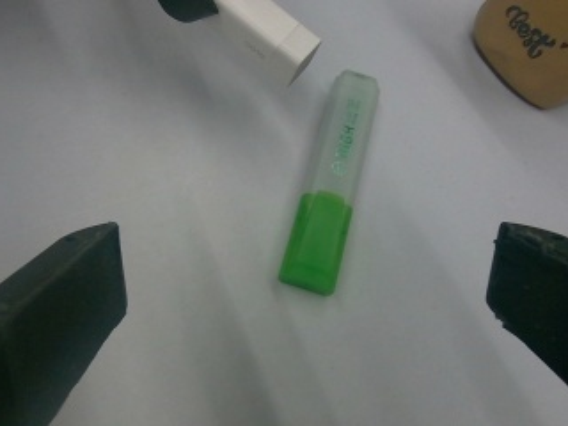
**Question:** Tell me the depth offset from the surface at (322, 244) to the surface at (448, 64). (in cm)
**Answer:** 7.7 centimetres

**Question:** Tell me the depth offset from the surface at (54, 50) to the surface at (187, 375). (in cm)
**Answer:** -5.7 centimetres

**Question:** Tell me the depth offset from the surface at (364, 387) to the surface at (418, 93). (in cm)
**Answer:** 7.2 centimetres

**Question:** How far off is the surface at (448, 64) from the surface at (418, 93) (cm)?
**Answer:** 3.5 centimetres

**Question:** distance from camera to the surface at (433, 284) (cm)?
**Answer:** 17.7 centimetres

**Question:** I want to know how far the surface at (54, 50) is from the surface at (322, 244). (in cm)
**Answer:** 17.9 centimetres

